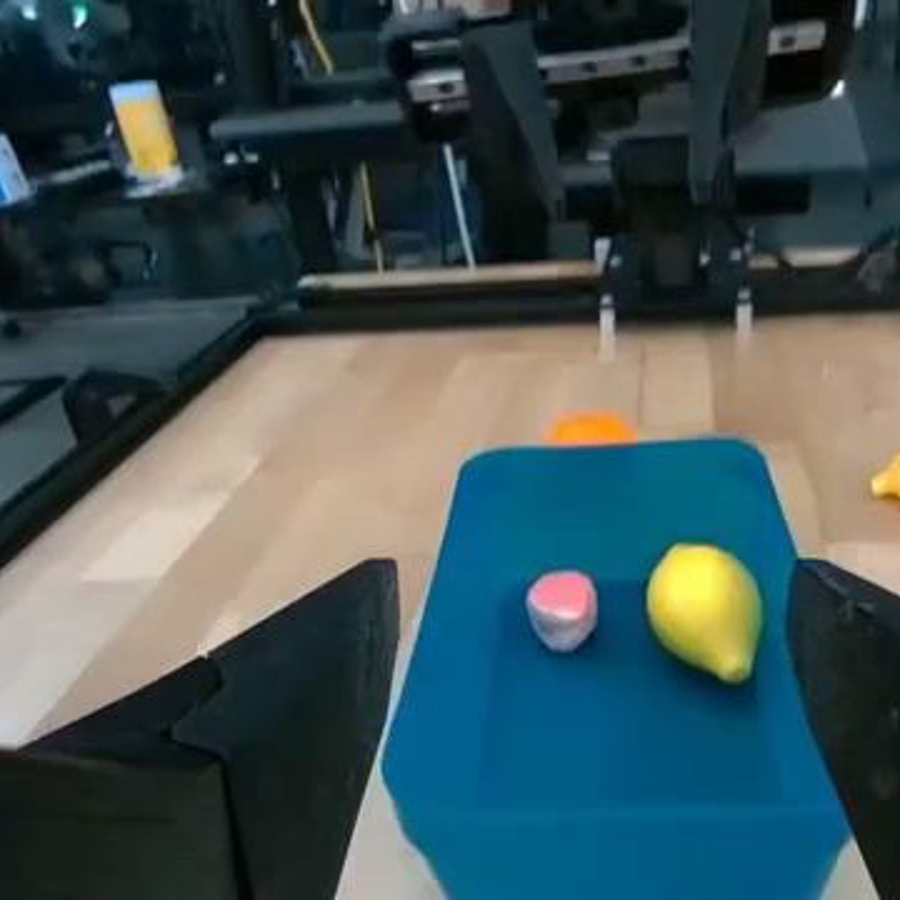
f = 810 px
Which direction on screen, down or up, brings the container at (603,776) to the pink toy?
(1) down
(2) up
2

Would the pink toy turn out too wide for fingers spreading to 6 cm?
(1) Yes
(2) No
2

